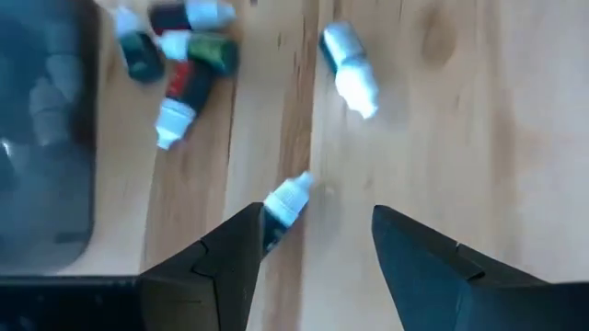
Which way, left or right, should the white cap at (285, 202) be dragged across the image to reach the tiny dark-labelled food coloring bottle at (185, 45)? Answer: Left
Relative to the photo, should the tiny dark-labelled food coloring bottle be pushed down or up so it arrives at the white cap at (285, 202)? Answer: Down
